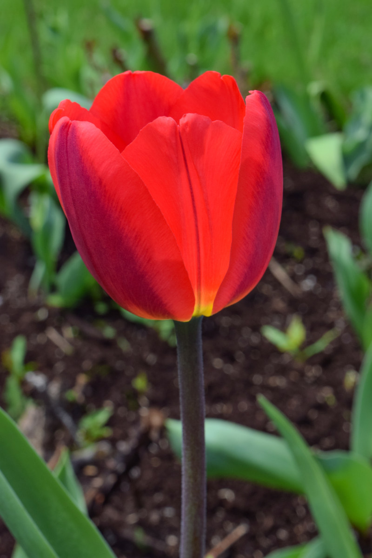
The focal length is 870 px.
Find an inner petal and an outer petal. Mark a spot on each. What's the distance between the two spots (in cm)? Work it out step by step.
Inner petal: pixel (193, 191), depth ≈ 21.7 cm
Outer petal: pixel (255, 203), depth ≈ 21.9 cm
Gap in the image plane ≈ 1.6 cm
Depth gap = 21.9 - 21.7 = 0.2 cm
Total distance = √(gap in the image plane² + depth gap²) = √(1.6² + 0.2²) = 1.6 cm
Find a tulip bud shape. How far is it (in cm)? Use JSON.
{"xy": [170, 190], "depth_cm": 21.7}
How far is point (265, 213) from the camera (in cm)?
22.2
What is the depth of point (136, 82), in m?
0.238
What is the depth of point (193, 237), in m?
0.223
